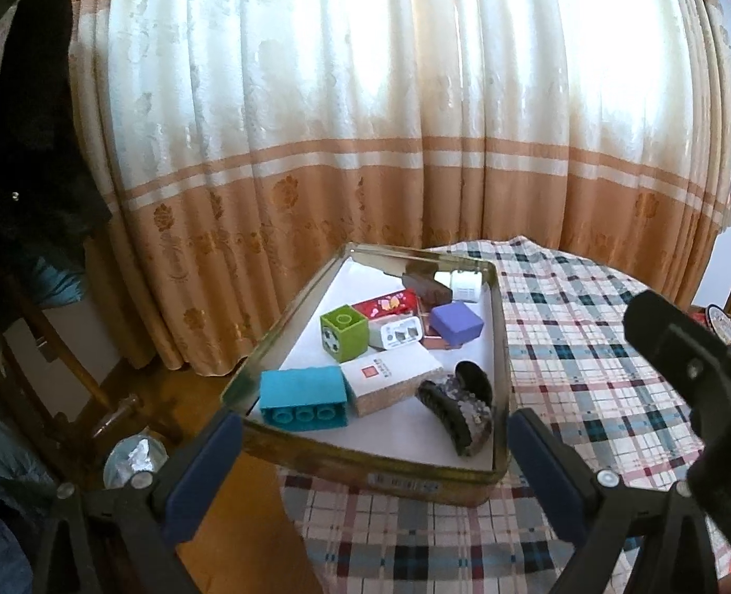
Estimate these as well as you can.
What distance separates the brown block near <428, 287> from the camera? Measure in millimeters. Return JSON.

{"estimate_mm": 352}

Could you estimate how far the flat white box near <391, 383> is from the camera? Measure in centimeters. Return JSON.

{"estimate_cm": 23.5}

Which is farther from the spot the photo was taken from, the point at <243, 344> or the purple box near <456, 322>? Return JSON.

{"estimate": "point at <243, 344>"}

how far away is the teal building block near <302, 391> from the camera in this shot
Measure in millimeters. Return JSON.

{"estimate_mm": 222}

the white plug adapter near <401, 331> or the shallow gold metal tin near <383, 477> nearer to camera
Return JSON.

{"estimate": "shallow gold metal tin"}

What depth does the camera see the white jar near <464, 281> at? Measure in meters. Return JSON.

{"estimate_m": 0.355}

